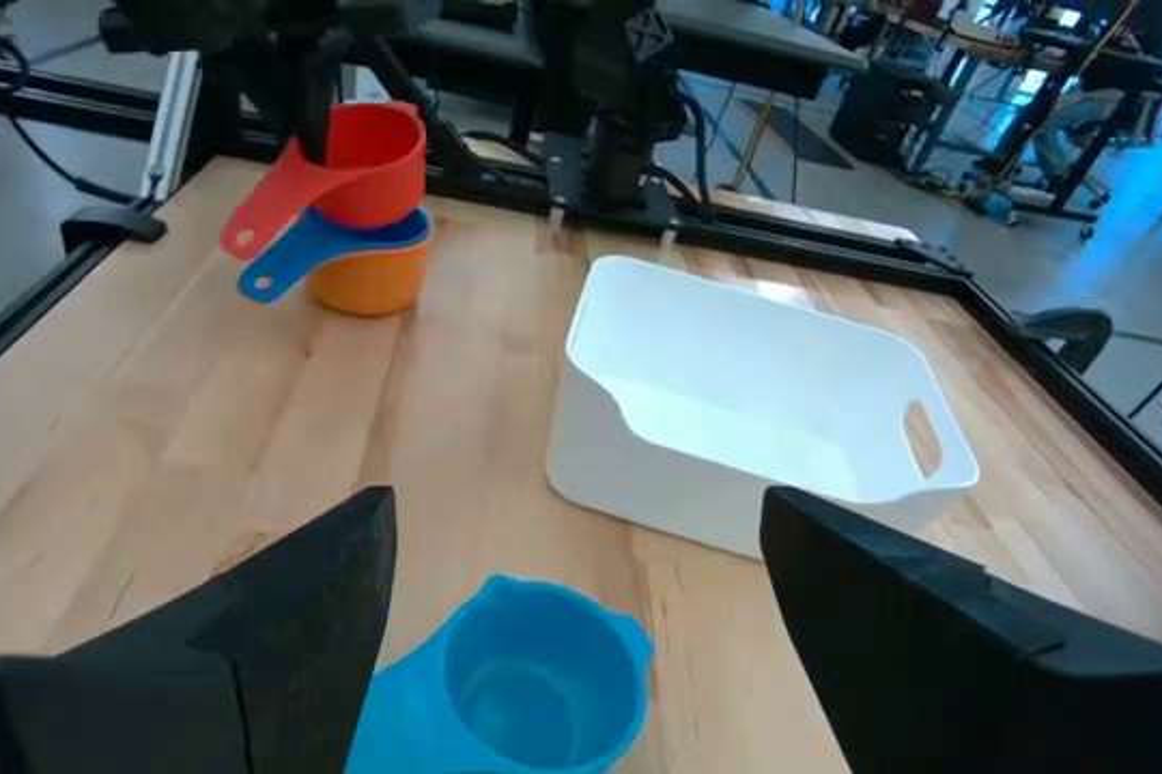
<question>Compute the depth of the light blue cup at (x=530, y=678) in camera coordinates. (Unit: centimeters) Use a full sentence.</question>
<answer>The estimated depth of the light blue cup at (x=530, y=678) from the camera is 27.3 cm.</answer>
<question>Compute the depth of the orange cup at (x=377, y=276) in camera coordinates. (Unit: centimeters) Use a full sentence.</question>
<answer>The estimated depth of the orange cup at (x=377, y=276) from the camera is 43.9 cm.</answer>
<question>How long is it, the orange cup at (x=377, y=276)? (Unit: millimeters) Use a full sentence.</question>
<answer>Measured along its longest side, the orange cup at (x=377, y=276) is about 74 mm.</answer>
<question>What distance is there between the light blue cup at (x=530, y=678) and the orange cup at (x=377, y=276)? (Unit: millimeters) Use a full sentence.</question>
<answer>The distance from the light blue cup at (x=530, y=678) to the orange cup at (x=377, y=276) is 267 mm.</answer>
